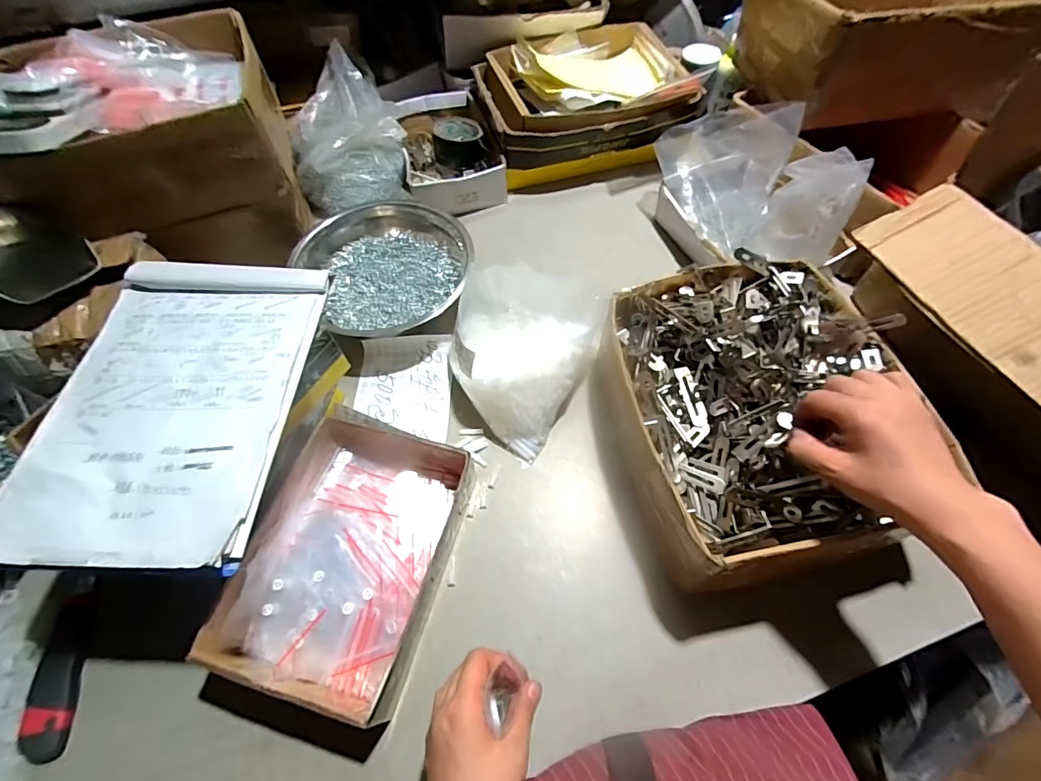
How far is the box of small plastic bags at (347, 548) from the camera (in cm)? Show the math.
Endpoints: (386, 423), (282, 700)
Real size: about 30.3 cm
Size in the image = sqrt((386 - 282)^2 + (700 - 423)^2) = 296 px
Focal length: about 470 px
Depth = focal length * real size / size in the image = 470 * 30.3 / 296 = 48.1 cm
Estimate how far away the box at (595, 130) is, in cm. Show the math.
Endpoints: (488, 125), (701, 81)
Real size: about 38.1 cm
Size in the image = sqrt((701 - 488)^2 + (125 - 81)^2) = 217 px
Depth = focal length * real size / size in the image = 470 * 38.1 / 217 = 82.5 cm
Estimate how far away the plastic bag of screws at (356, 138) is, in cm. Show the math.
Endpoints: (335, 39), (335, 214)
Real size: about 28.1 cm
Size in the image = 214 - 39 = 175 px
Depth = focal length * real size / size in the image = 470 * 28.1 / 175 = 75.5 cm
